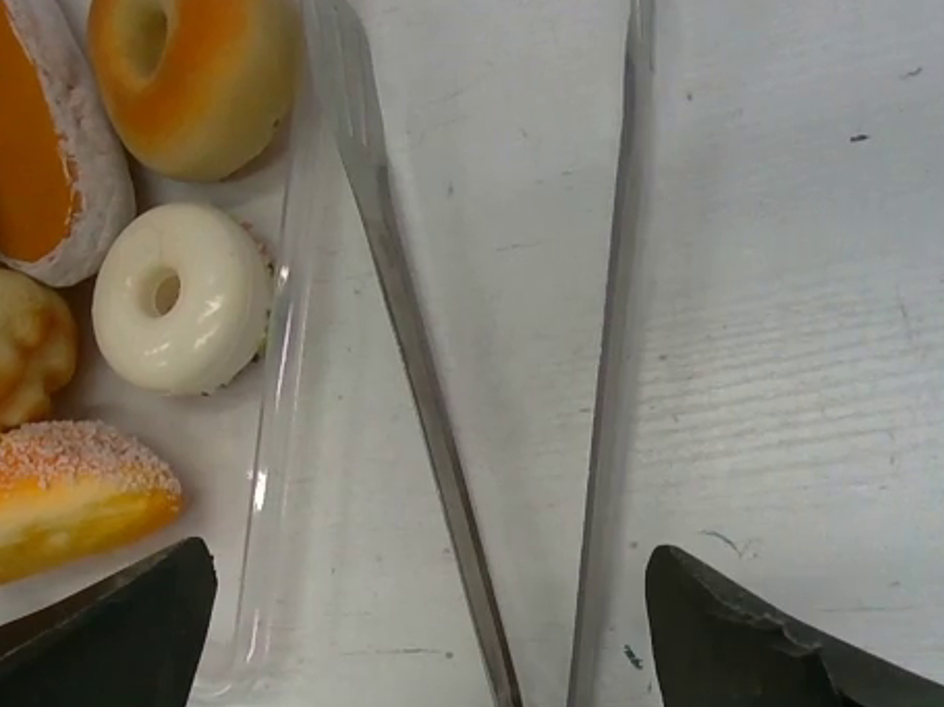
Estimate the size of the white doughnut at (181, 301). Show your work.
Real span: about 6.6 cm
Opposite edges: (159, 390), (205, 206)
Span in the image = sqrt((205 - 159)^2 + (390 - 206)^2) = 190 px
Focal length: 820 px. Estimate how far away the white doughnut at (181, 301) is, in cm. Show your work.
Depth = focal length * real span / span in the image = 820 * 6.6 / 190 = 28.5 cm
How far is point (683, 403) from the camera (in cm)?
24.9
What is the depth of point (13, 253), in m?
0.301
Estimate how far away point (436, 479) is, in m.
0.279
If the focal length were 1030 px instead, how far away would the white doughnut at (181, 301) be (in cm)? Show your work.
Depth = focal length * real span / span in the image = 1030 * 6.6 / 190 = 35.8 cm
